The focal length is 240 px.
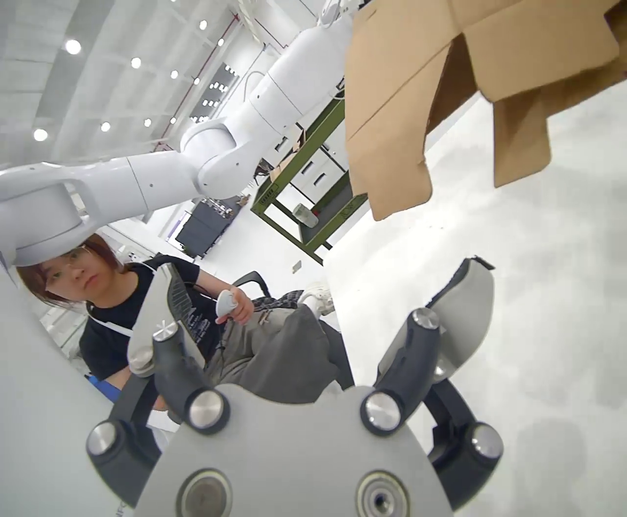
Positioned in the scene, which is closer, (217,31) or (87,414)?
(87,414)

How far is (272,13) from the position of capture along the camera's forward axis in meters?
4.613

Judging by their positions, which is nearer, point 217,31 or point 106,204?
point 106,204

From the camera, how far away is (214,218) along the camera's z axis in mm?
4540

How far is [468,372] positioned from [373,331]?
154 millimetres

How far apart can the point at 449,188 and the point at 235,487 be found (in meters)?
0.491

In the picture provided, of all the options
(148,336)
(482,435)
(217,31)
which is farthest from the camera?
(217,31)

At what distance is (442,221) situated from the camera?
0.385 m

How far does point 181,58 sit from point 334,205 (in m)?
5.860

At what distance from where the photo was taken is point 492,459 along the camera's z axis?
5.7 centimetres

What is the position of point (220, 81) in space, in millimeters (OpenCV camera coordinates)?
(-1997, -4273, 5705)

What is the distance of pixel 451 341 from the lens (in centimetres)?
8.0

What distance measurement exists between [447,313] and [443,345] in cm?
1.2

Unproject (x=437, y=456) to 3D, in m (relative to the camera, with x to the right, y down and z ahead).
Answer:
(0.044, 0.064, 0.068)

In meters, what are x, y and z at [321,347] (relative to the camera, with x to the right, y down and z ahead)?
(0.049, 0.231, 0.559)

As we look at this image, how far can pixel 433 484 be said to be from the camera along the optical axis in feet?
0.152

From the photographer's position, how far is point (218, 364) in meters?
0.708

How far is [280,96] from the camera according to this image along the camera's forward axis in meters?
0.329

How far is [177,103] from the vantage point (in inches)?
217.64

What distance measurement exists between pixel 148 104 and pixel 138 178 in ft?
20.503

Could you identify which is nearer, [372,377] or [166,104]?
[372,377]

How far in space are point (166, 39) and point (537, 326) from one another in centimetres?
622.1

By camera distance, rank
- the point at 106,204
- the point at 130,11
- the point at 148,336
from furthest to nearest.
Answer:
the point at 130,11 > the point at 106,204 > the point at 148,336
